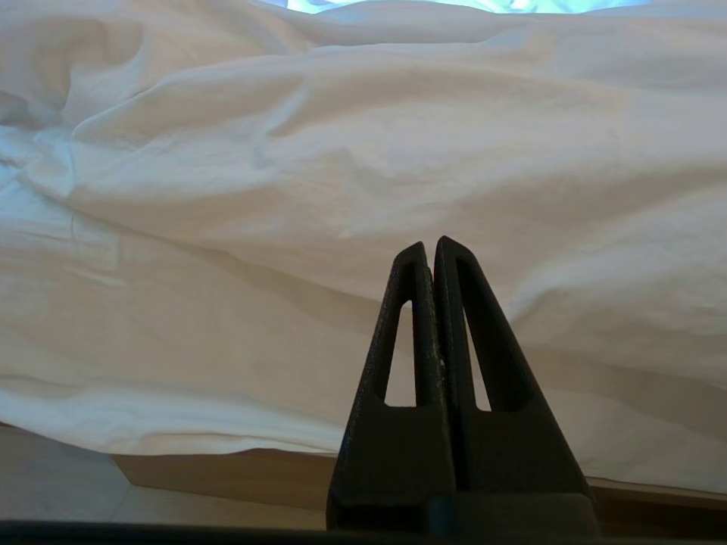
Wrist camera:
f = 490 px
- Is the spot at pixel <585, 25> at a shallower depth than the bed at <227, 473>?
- yes
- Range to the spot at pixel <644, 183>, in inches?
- 11.1 in
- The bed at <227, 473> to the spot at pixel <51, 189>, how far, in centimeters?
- 45.3 cm
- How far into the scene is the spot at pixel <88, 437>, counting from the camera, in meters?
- 0.536 m
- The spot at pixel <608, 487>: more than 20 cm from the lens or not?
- yes
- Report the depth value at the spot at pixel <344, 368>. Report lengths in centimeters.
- 45.0 cm
